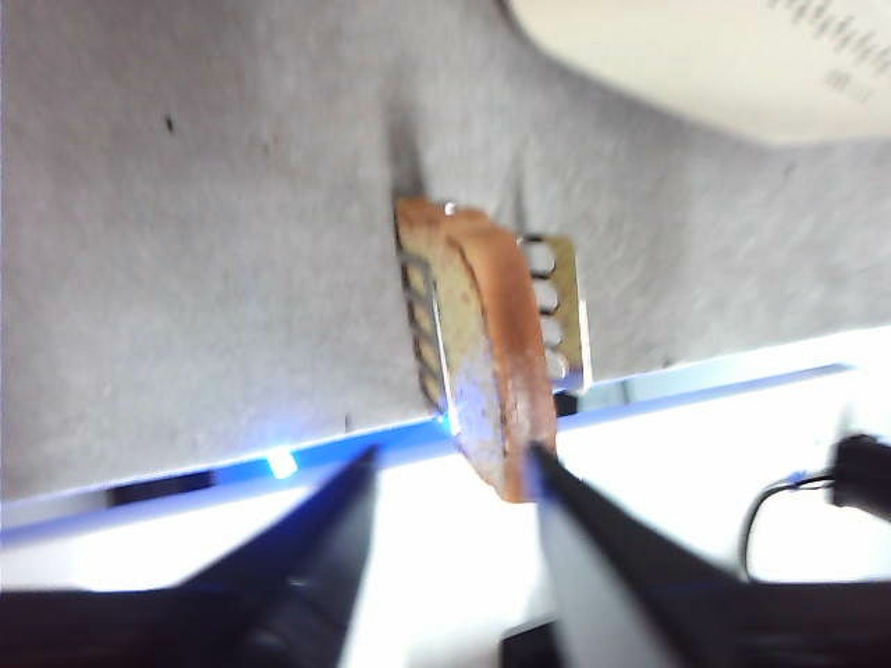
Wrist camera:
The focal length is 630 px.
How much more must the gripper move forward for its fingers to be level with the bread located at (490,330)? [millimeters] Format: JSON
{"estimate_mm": 66}
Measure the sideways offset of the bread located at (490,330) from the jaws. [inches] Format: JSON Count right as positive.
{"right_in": 0.4}
